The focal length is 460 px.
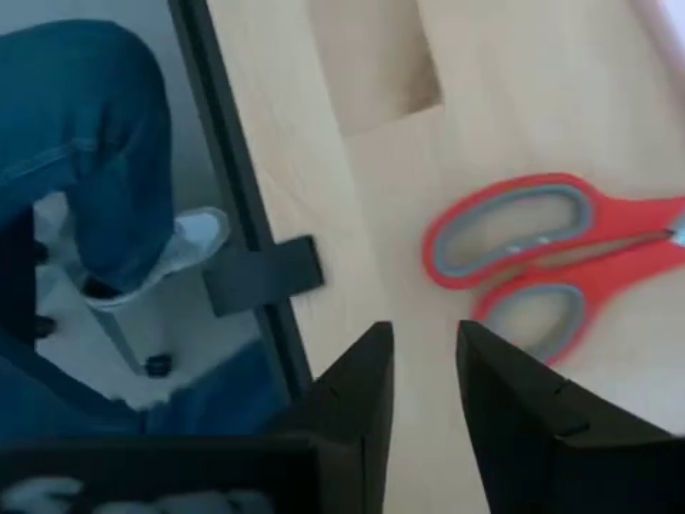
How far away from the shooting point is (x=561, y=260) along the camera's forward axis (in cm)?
17.6

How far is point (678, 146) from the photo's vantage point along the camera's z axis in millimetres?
165

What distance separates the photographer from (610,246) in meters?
0.17

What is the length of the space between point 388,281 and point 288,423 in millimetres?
146

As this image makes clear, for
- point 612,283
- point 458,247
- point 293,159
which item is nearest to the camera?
point 612,283

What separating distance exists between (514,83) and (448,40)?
3.3cm

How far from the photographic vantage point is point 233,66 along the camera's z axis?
0.721ft

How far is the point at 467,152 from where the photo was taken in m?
0.19

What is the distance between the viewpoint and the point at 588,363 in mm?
180

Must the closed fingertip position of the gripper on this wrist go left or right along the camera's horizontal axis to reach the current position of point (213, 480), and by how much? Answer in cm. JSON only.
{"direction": "left", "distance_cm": 2.9}

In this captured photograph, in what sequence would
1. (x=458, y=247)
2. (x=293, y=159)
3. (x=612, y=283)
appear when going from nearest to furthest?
(x=612, y=283), (x=458, y=247), (x=293, y=159)

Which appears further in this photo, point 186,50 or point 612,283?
point 186,50

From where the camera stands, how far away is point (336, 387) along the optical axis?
2.82 inches

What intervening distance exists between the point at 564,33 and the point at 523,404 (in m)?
0.17

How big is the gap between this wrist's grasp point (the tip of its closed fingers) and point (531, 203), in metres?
0.10

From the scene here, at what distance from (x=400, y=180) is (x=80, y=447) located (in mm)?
176

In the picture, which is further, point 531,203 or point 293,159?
point 293,159

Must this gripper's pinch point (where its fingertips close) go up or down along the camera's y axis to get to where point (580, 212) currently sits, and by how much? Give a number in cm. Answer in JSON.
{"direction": "up", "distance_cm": 3.7}

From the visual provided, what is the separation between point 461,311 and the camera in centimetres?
19.5

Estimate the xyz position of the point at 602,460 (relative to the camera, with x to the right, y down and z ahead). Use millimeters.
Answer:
(27, 21, 46)

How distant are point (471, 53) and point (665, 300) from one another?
0.12 metres

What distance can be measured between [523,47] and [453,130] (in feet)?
0.14

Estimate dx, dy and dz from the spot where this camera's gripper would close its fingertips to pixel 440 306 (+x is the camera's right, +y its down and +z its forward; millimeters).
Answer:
(24, 2, 90)

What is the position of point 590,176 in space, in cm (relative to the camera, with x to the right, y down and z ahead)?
(9.8, -3.2, 17.5)

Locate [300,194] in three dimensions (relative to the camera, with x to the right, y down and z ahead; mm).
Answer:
(-19, -28, 214)

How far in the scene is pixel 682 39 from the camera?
5.89 inches

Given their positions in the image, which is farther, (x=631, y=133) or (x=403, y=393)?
(x=403, y=393)
